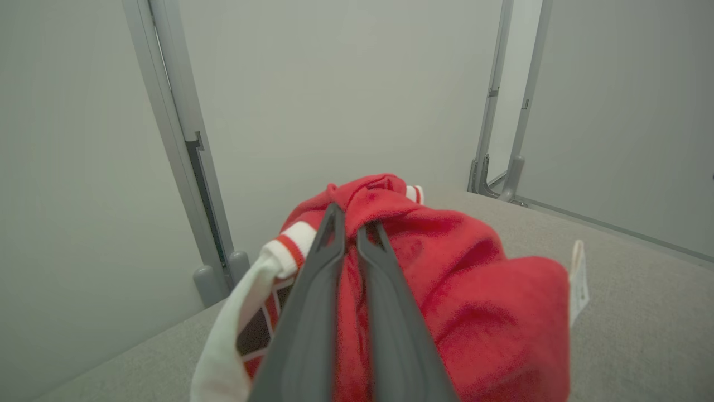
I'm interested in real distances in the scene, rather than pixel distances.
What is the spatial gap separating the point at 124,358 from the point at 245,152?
0.359 m

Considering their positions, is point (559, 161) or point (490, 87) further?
point (490, 87)

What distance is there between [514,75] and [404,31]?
54.0 centimetres

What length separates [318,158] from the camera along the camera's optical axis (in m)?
0.630

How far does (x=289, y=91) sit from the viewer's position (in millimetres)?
531

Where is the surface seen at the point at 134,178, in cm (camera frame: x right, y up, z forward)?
(-34.4, 2.3, 40.9)

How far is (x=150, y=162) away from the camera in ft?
1.373

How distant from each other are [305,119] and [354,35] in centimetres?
21.3

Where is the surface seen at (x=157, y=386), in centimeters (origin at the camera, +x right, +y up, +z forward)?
(-16.0, -15.3, 20.8)

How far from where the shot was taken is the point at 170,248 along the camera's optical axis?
47.7 centimetres

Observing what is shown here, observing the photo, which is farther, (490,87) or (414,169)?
(490,87)

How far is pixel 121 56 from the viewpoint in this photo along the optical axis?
35.4 centimetres

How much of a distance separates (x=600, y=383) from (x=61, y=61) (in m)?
0.656

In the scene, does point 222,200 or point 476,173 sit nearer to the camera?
point 222,200

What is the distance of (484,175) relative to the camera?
1.075 metres

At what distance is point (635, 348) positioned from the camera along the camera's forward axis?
23.2cm

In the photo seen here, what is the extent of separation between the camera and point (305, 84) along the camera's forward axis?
0.547 meters

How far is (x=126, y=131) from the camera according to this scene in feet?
1.265

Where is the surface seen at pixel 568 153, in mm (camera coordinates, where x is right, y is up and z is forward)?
(660, 126, 836)

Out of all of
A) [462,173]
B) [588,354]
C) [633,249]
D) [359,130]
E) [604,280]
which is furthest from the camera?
[462,173]

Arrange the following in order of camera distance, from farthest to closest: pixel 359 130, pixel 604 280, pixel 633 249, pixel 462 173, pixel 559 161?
1. pixel 462 173
2. pixel 559 161
3. pixel 359 130
4. pixel 633 249
5. pixel 604 280

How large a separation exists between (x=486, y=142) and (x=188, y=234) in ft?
3.298

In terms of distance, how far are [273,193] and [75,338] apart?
15.75 inches
